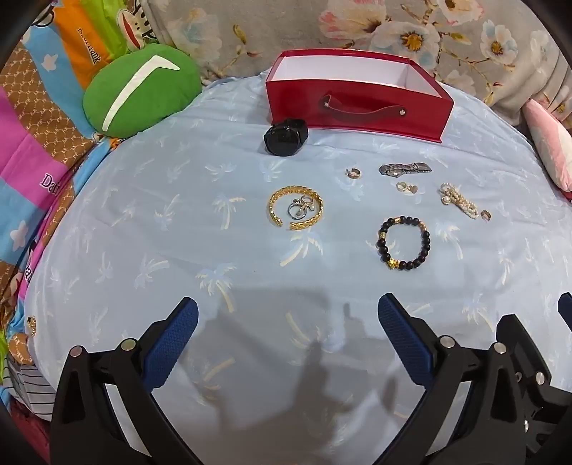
Prompt: At which pixel can you see the green round cushion, and how far away, in cm? Format: JSON
Response: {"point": [139, 89], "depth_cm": 39.5}

Prompt: From this vantage point, how far off is pixel (404, 319) (cm)? Format: JSON
Response: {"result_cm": 8.3}

Prompt: If I'm looking through this camera, how far away is pixel (404, 317) (cm)? Format: JSON
Response: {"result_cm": 8.4}

Prompt: Determine the distance from pixel (223, 194) to the black watch at (285, 137). Report lengths in cm. Format: JSON
Response: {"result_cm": 11.4}

